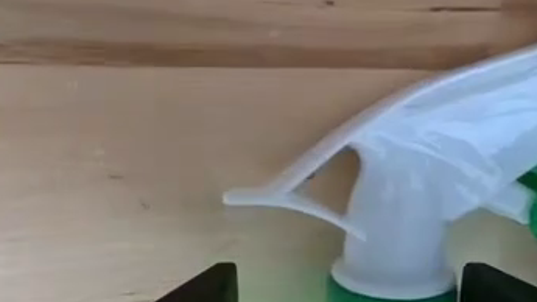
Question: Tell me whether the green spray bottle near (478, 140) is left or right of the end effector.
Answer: right

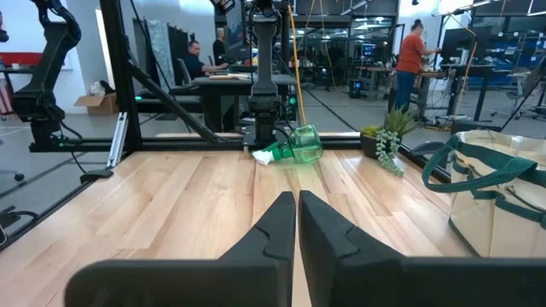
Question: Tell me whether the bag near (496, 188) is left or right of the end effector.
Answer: right

